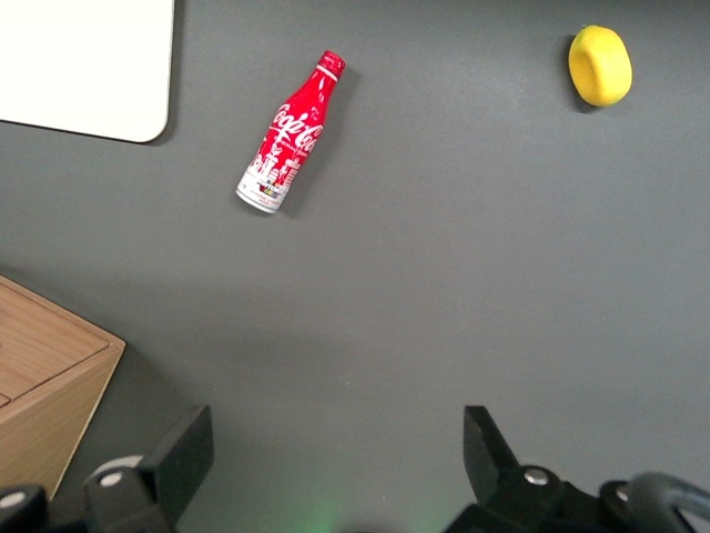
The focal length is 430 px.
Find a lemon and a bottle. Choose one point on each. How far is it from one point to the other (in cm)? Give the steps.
Lemon: at (600, 66), depth ≈ 44.0 cm
Bottle: at (288, 133), depth ≈ 45.6 cm
Gap across the image ≈ 33.3 cm
Depth gap = 45.6 - 44.0 = 1.6 cm
Distance = sqrt(gap across the image^2 + depth gap^2) = sqrt(33.3^2 + 1.6^2) = 33.3 cm
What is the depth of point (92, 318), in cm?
56.1
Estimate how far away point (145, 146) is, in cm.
51.8
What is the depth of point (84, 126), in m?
0.512
